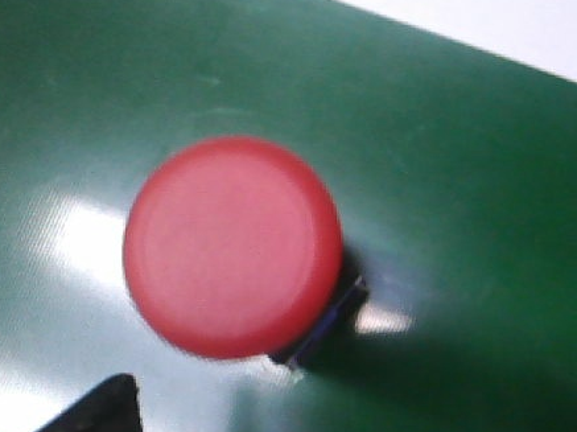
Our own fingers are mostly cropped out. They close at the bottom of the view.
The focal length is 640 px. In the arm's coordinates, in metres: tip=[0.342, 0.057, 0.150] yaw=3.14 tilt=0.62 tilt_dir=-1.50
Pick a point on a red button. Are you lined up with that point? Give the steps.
Red button: pixel (231, 250)
Where the gripper would land, going straight down: (384, 417)
Gap right in the picture ≈ -0.017 m
Gap up in the picture ≈ 0.022 m
Picture right, in the arm's axes = (cos(yaw), sin(yaw)) = (cos(3.14), sin(3.14)) = (-1.000, 0.002)
Picture up, in the arm's axes = (-sin(yaw), cos(yaw)) = (-0.002, -1.000)
Move = gap right × picture right + gap up × picture up = -0.017 × (-1.000, 0.002) + 0.022 × (-0.002, -1.000) = (0.017, -0.022) m
Target = tip + move = (0.342, 0.057) + (0.017, -0.022) = (0.359, 0.035) m
Length of the move = √(0.017² + (-0.022)²) = 0.028 m
Lined up (within 0.02 m)? 0.028 ≥ 0.02, so no
